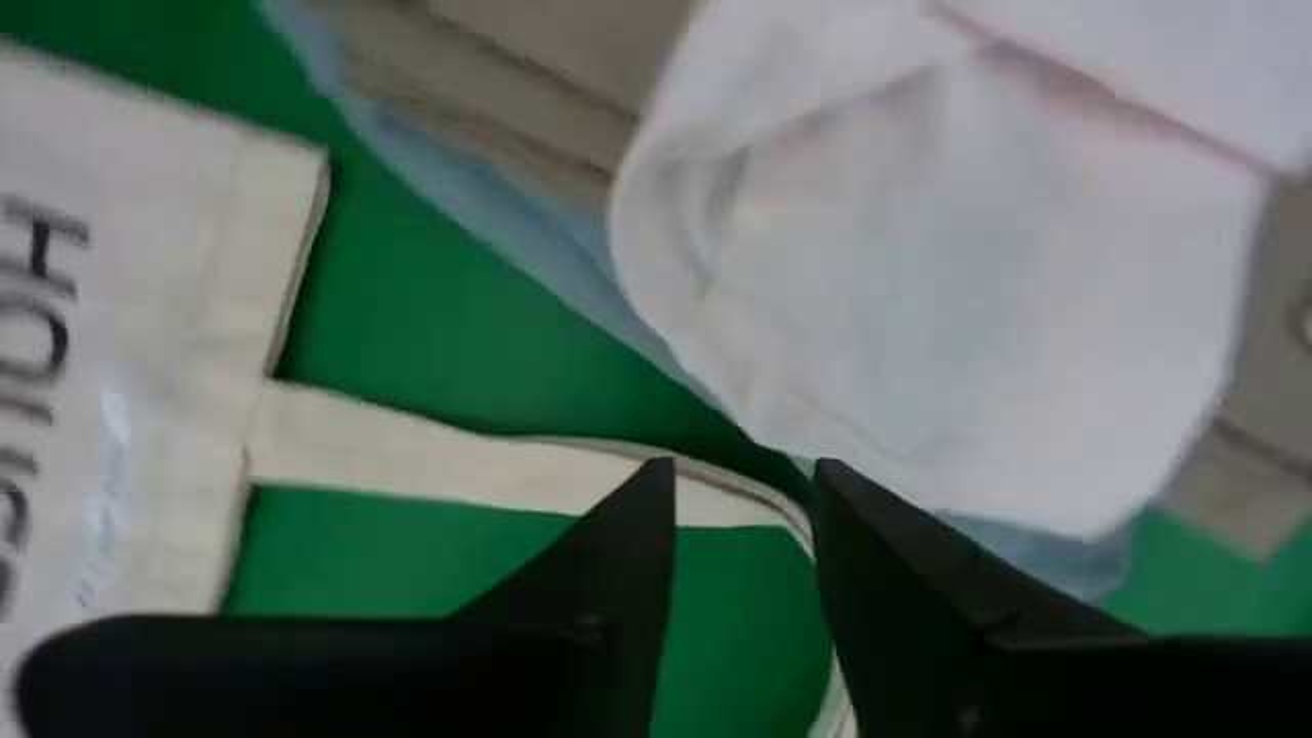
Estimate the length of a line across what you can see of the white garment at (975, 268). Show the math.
Physical span ≈ 12.9 cm
Edges: (618, 268), (1245, 268)
Span in the image = 1245 - 618 = 627 px
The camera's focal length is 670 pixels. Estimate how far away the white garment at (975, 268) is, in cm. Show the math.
Depth = focal length · physical span / span in the image = 670 · 12.9 / 627 = 13.8 cm
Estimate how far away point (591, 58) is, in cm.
13.8
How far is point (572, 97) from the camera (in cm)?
14.0
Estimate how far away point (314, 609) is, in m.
0.22
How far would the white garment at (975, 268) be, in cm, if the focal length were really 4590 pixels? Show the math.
Depth = focal length · physical span / span in the image = 4590 · 12.9 / 627 = 94.4 cm
